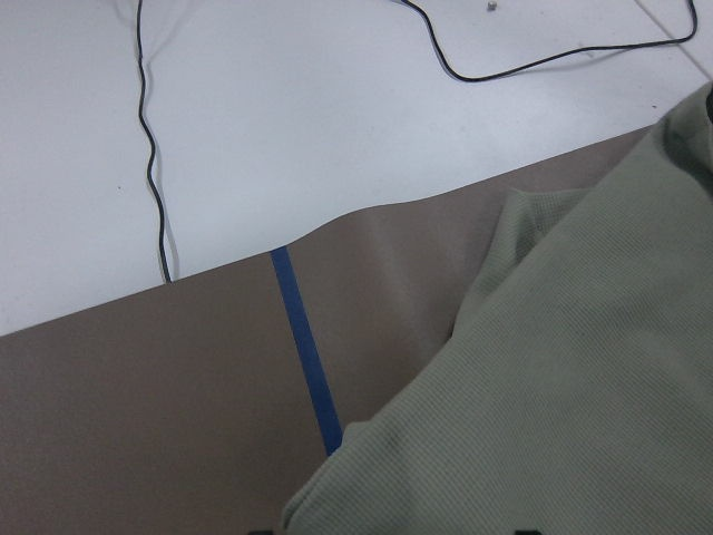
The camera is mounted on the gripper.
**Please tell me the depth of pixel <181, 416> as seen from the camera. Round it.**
It's about 27 cm away.

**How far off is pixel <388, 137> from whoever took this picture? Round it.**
Estimated at 47 cm.

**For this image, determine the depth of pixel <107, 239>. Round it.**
Pixel <107, 239> sits about 45 cm away.

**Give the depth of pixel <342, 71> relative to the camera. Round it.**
52 cm.

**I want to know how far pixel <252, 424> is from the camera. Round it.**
Roughly 26 cm.

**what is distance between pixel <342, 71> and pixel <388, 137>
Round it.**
roughly 10 cm

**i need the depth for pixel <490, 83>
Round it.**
Looks like 49 cm.

